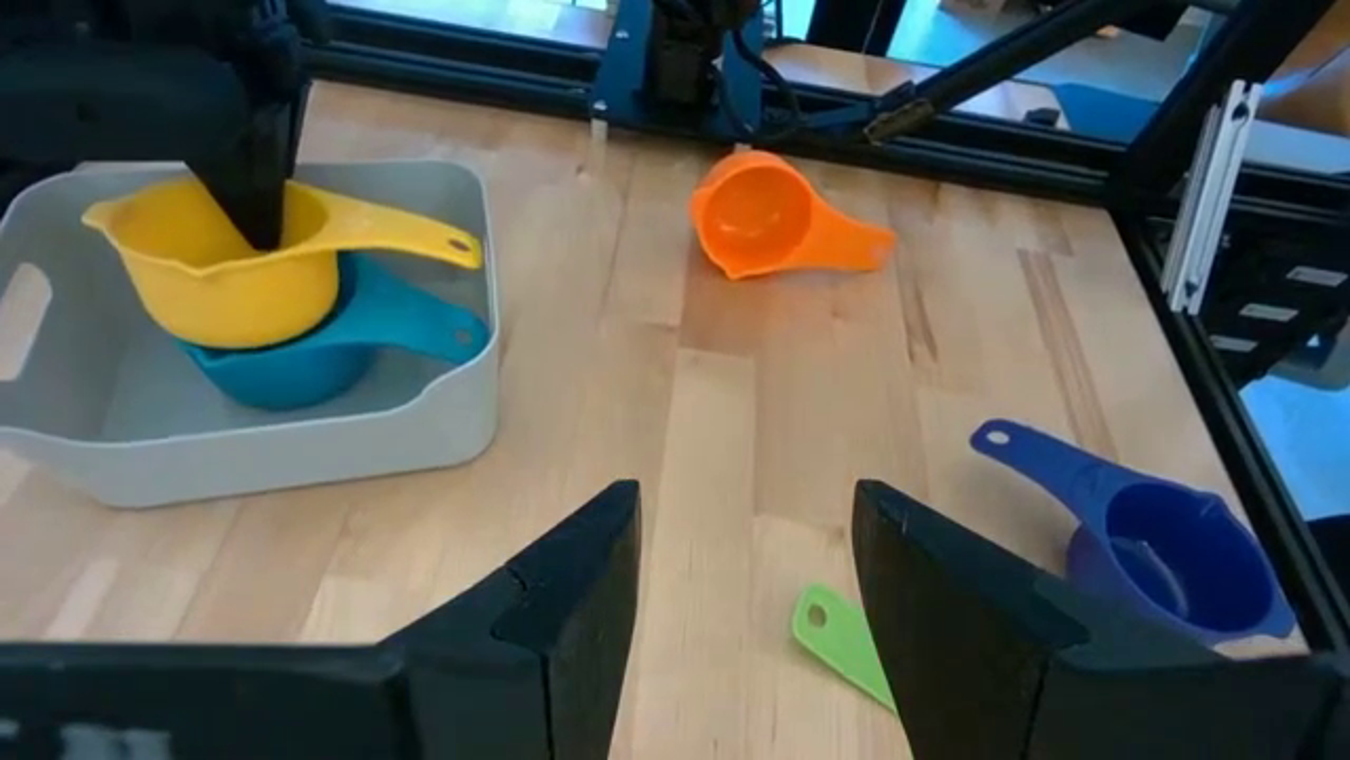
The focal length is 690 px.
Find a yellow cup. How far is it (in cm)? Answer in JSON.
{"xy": [222, 267], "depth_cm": 26.2}
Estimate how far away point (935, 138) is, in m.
0.541
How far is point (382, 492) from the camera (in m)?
0.321
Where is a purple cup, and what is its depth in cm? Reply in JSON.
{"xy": [1150, 552], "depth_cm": 34.2}
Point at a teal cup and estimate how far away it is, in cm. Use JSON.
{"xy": [317, 362], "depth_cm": 31.6}
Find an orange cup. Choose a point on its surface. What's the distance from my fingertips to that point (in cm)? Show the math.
Where the fingertips would meet: at (745, 507), depth ≈ 11.0 cm
Orange cup: at (770, 212), depth ≈ 42.8 cm
Ahead = object depth - fingertip depth = 42.8 - 11.0 = 31.8 cm
Right of the fingertips ≈ 4.6 cm
Down from the fingertips ≈ -12.9 cm
Straight-line distance = √(ahead² + right² + down²) = √(31.8² + 4.6² + (-12.9)²) = 34.6 cm
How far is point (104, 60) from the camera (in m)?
0.204
